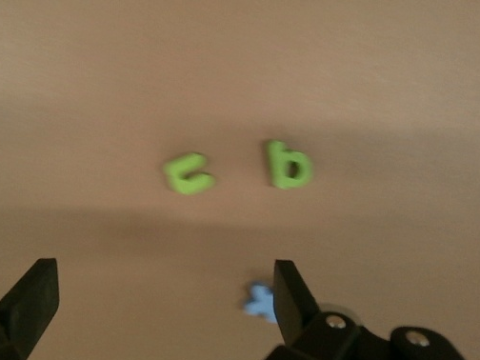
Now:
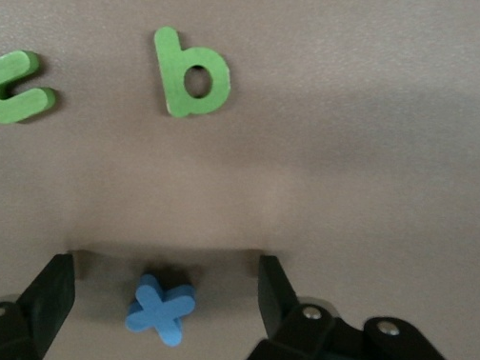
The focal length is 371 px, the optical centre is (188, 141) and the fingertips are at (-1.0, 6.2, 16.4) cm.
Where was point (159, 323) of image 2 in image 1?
[266, 310]
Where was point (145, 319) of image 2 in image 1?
[256, 307]
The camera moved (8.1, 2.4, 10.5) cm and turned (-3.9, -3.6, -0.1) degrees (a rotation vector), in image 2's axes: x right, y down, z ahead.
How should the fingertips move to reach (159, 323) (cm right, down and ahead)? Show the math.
Match in image 1: (266, 310)
Lens distortion: small
Without the rotation = (266, 310) rotated by (3.9, 3.6, 0.1) degrees = (288, 283)
Parallax in x = 288 - 159 = 129 px
Pixels from centre = 288 - 188 = 100 px
Depth = (focal length · move right - pixels from centre · move ahead) / parallax = (371 · 8.1 - 100 · 10.5) / 129 = (3005.1 - 1050) / 129 = 1955.1 / 129 = 15.2 cm
Right of the camera = (x - centre x) · depth / focal length = (159 - 188) · 15.2 / 371 = -1.2 cm
Down from the camera = (y - centre y) · depth / focal length = (323 - 141) · 15.2 / 371 = 7.5 cm
From the fingertips = (right, down, depth) - fingertips = (-1.2, 7.5, 15.2) - (-1.0, 6.2, 16.4) = (-0.2, 1.3, -1.2) cm
Between the fingers? maybe
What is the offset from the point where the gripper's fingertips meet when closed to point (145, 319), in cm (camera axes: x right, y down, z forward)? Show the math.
Match in image 1: (256, 307)
Lens distortion: small
Without the rotation = (256, 307) rotated by (3.9, 3.6, 0.1) degrees = (278, 280)
Parallax in x = 278 - 145 = 133 px
Pixels from centre = 278 - 188 = 90 px
Depth = (focal length · move right - pixels from centre · move ahead) / parallax = (371 · 8.1 - 90 · 10.5) / 133 = (3005.1 - 945) / 133 = 2060.1 / 133 = 15.5 cm
Right of the camera = (x - centre x) · depth / focal length = (145 - 188) · 15.5 / 371 = -1.8 cm
Down from the camera = (y - centre y) · depth / focal length = (319 - 141) · 15.5 / 371 = 7.4 cm
From the fingertips = (right, down, depth) - fingertips = (-1.8, 7.4, 15.5) - (-1.0, 6.2, 16.4) = (-0.8, 1.2, -0.9) cm
Between the fingers? maybe
